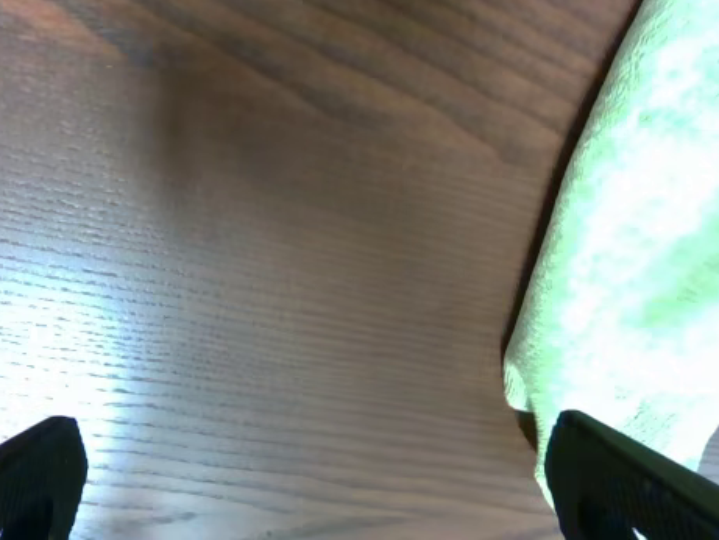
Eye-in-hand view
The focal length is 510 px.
What's the lateral misalignment of the cloth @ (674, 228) relative to the jaws? In cm, please. 16.6 right
How far does the arm still need to advance before the fingertips are even with the cloth? In cm, please. 13.9
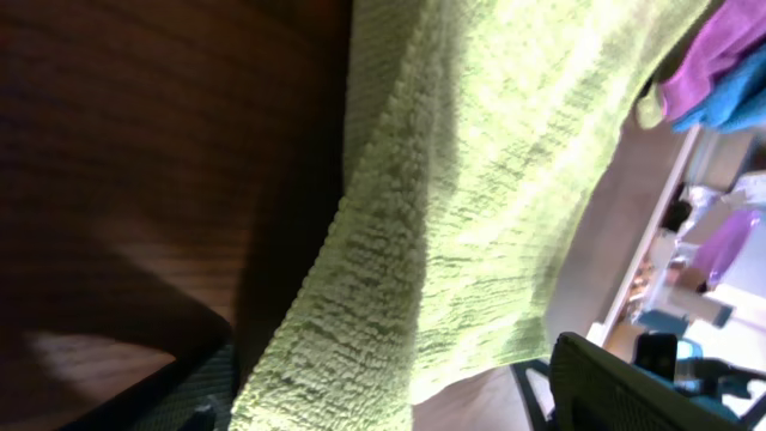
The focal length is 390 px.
What's the lateral misalignment of the blue cloth @ (730, 111) relative to the jaws? In cm, please. 31.0 right
How far does the arm still need to advance before the fingertips are even with the purple cloth @ (733, 31)? In cm, please. 25.6
